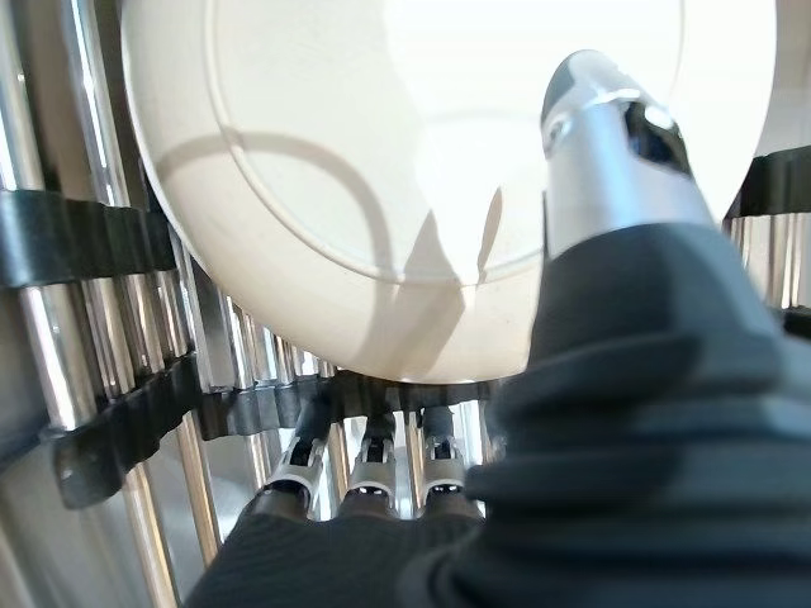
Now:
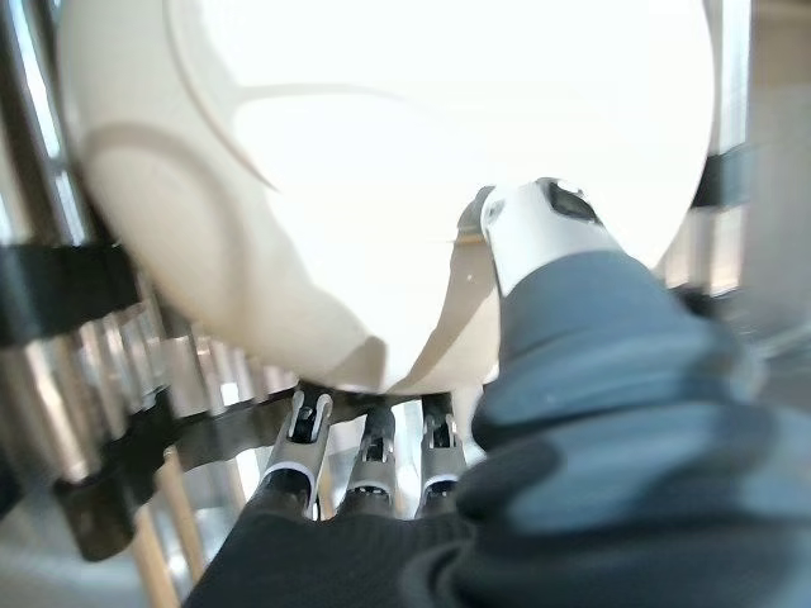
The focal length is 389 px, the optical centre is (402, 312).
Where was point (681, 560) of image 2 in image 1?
on the gripper
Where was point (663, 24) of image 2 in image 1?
out of view
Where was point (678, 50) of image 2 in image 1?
out of view
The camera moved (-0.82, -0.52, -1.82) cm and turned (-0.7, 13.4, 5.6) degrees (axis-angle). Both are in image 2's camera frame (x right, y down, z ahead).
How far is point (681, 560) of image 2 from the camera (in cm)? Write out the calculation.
Match in image 1: it moves with the camera, so can't triangulate
Depth by eye ≈ 3.9 cm
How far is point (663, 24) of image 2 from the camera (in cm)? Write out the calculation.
Match in image 1: out of view, so can't triangulate
Depth by eye ≈ 11.5 cm
